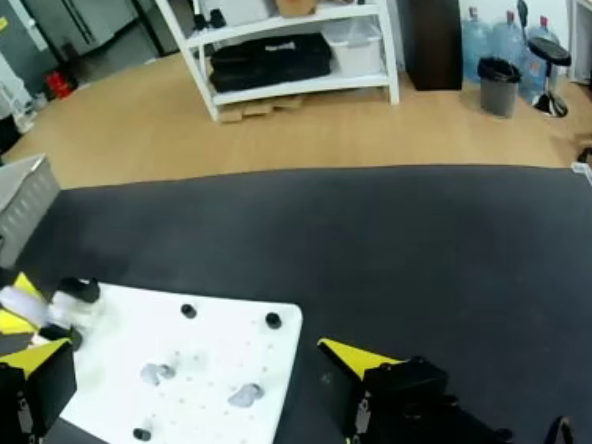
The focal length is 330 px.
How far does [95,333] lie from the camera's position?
28.5cm

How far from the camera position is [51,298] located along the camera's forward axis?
1.088ft

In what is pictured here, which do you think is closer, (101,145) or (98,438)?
(98,438)

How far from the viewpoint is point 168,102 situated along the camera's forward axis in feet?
8.08

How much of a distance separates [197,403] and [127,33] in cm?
431.2

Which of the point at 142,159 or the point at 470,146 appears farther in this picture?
the point at 142,159

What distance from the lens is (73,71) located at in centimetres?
351.5

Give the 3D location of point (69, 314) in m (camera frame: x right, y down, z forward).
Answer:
(-0.251, 0.108, 0.303)

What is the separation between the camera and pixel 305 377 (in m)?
0.24

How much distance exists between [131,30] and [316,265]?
13.805 feet

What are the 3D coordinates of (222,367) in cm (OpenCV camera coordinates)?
(-5.6, 12.0, 25.0)

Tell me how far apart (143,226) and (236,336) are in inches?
8.26

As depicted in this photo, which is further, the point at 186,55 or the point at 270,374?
the point at 186,55

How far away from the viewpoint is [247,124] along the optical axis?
1.96 metres

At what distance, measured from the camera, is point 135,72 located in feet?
10.94

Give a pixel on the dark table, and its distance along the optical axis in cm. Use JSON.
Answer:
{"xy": [465, 254], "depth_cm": 28.7}

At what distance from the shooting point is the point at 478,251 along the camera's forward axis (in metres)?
0.29

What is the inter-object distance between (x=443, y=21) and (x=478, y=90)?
0.52 metres
